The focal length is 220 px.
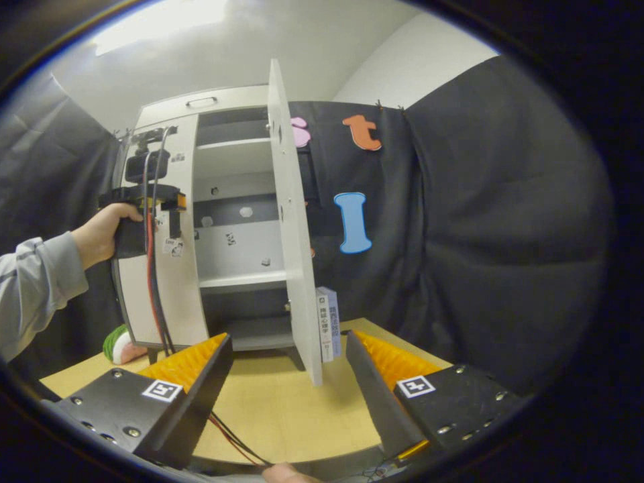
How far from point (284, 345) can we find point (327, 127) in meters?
1.031

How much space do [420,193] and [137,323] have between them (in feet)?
4.181

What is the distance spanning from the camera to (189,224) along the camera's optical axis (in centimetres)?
44.3

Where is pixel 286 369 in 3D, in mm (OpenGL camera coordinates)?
(-95, -453, -554)

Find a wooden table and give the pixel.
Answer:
(286, 410)

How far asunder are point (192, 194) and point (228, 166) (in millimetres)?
246

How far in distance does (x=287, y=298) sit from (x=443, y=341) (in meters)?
0.853

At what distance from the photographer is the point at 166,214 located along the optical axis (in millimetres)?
428

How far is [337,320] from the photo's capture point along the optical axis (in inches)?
23.73

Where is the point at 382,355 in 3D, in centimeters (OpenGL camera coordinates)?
(4.2, -8.1, -11.6)

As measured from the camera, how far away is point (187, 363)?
0.085 meters

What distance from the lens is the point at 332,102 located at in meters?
0.952

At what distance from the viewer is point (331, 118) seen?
3.030ft

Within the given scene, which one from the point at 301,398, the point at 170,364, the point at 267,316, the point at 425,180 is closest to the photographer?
the point at 170,364

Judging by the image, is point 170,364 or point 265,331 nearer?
point 170,364

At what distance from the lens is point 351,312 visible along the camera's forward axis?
0.932 meters

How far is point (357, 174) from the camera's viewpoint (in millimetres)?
923

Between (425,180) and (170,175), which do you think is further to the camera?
(425,180)
